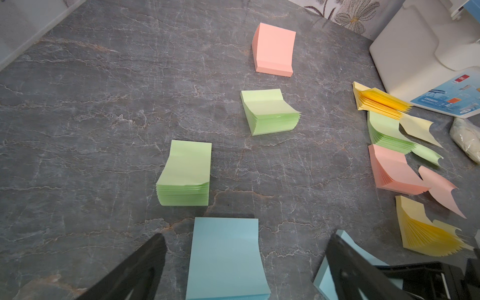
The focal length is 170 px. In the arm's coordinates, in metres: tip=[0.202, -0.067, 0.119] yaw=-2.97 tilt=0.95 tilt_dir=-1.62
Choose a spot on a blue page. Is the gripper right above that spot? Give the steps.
Blue page: pixel (225, 272)
Where the gripper would land: (217, 238)
Gap right in the picture ≈ 0.010 m
Gap up in the picture ≈ -0.027 m
Picture right, in the arm's axes = (cos(yaw), sin(yaw)) = (cos(-2.97), sin(-2.97)) = (-0.985, -0.171)
Picture up, in the arm's axes = (-sin(yaw), cos(yaw)) = (0.171, -0.985)
Move = gap right × picture right + gap up × picture up = 0.010 × (-0.985, -0.171) + (-0.027) × (0.171, -0.985) = (-0.014, 0.025) m
Target = tip + move = (0.202, -0.067) + (-0.014, 0.025) = (0.188, -0.042) m
Distance to move = √((-0.014)² + 0.025²) = 0.029 m
Lined up (within 0.02 m)? 0.029 ≥ 0.02, so no
